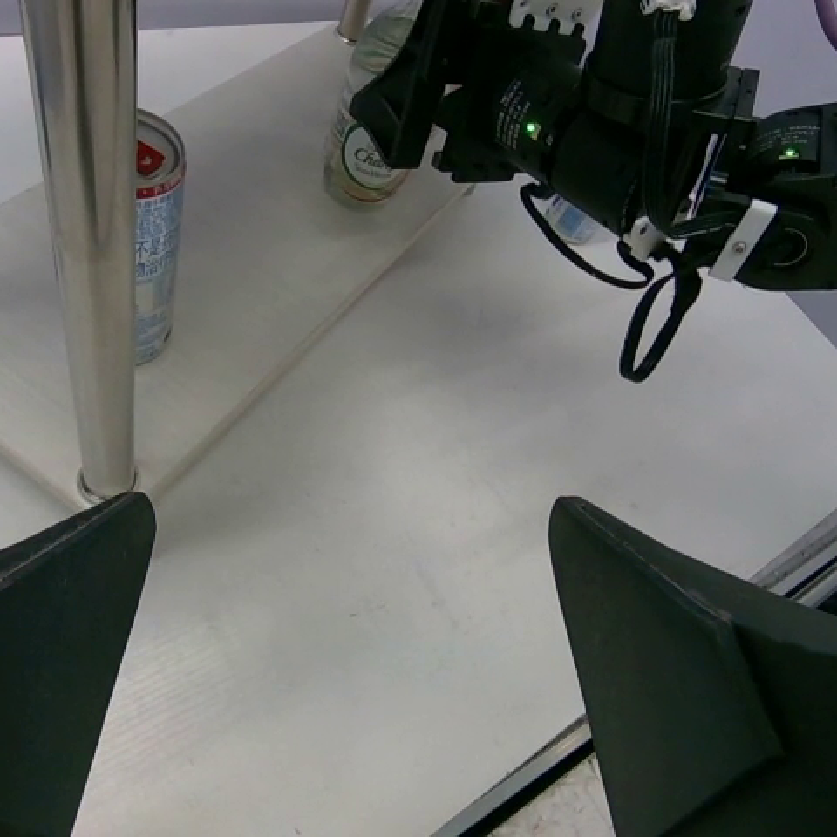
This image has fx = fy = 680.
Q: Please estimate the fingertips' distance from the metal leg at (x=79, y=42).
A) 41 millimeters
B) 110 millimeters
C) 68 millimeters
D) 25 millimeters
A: B) 110 millimeters
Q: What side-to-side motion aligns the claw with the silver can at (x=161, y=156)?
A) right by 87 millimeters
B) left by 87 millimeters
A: B) left by 87 millimeters
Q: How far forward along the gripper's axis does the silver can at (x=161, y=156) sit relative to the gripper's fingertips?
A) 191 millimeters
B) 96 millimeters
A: A) 191 millimeters
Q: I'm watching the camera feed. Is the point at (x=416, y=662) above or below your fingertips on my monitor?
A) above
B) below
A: B) below
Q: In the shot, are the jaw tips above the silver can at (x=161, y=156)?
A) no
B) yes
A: A) no
